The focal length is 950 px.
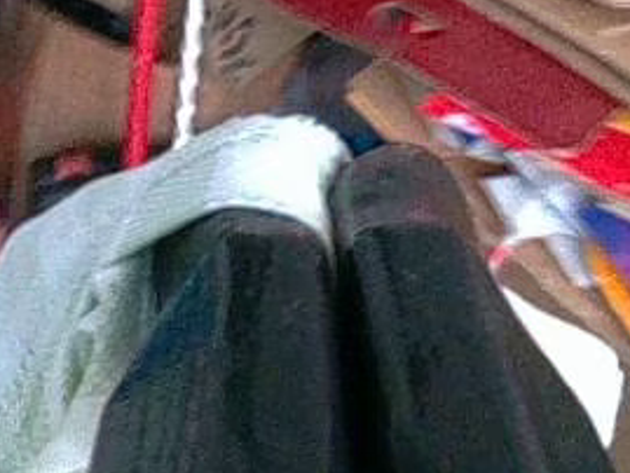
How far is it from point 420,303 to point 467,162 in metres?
0.565

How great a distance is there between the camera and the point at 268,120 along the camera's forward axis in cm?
9.4

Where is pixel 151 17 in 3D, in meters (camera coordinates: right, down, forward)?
(-0.138, -0.184, 0.777)

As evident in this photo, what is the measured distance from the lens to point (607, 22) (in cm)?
55.5

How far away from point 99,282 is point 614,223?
0.495m

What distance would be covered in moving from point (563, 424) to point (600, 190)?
46.4 cm

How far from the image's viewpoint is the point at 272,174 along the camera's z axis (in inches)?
3.34

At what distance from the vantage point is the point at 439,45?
588 millimetres

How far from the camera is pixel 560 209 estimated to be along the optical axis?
22.51 inches

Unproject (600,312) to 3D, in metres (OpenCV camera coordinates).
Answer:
(0.161, 0.042, 0.560)

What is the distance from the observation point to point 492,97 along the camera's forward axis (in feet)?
1.805

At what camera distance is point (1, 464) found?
3.97 inches

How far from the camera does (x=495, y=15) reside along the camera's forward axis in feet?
1.937

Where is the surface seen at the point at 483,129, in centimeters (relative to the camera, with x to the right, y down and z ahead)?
(9.5, -6.1, 54.1)

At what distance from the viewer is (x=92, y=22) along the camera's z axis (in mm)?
932
